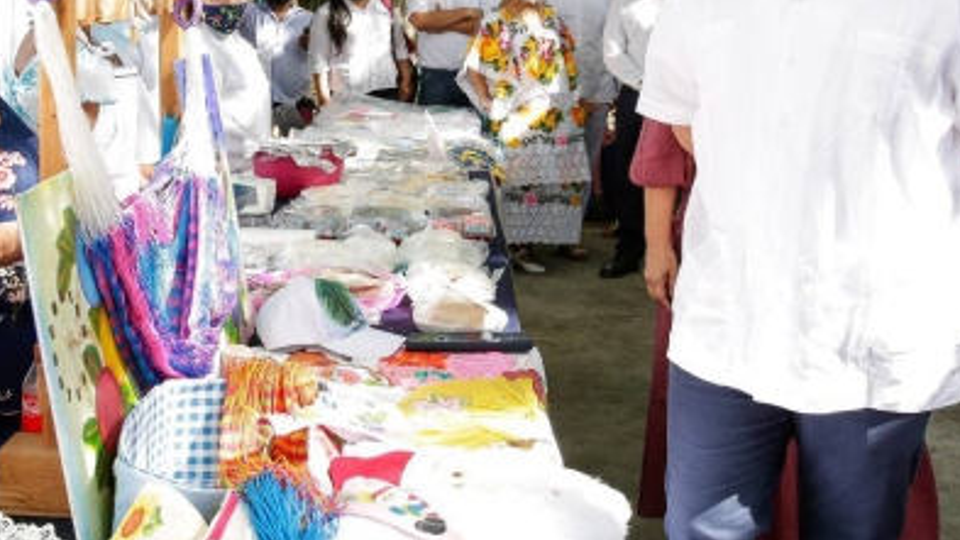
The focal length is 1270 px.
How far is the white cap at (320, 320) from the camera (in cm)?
249.6
